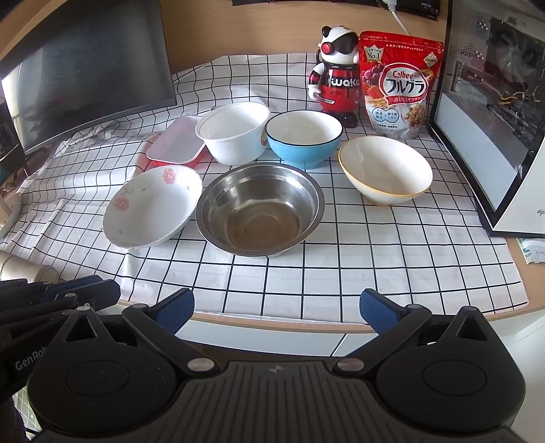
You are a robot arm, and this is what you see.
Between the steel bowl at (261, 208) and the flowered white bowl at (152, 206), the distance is 204 millimetres.
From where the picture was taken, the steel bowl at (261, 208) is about 399 millimetres away.
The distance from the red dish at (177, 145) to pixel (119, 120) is 305 millimetres.
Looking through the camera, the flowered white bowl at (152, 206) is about 422 millimetres away.
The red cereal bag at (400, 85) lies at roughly 440 millimetres from the camera.
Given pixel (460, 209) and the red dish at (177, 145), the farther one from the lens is the red dish at (177, 145).
